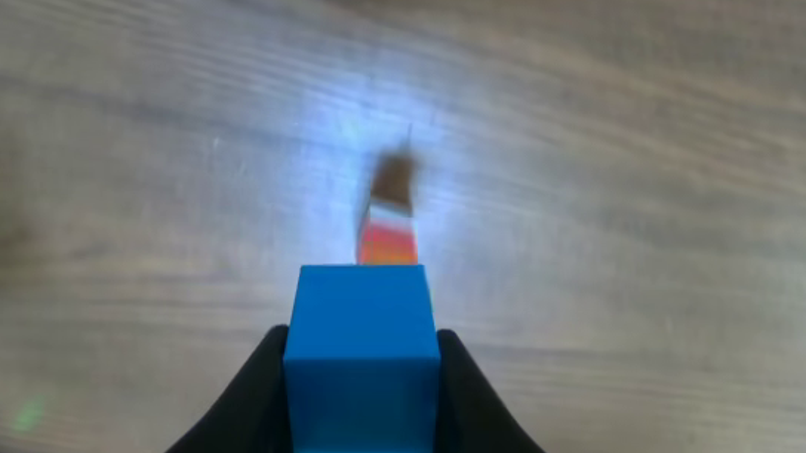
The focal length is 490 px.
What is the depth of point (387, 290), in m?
0.093
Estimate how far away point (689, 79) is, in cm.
24.3
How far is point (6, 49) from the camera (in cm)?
24.4
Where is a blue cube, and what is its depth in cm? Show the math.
Location: (362, 348)
Opposite edges: (285, 361), (439, 361)
Apparent span = 439 − 285 = 154 px
Physical span ≈ 2.5 cm
Depth = focal length × physical span / apparent span = 490 × 2.5 / 154 = 8.0 cm
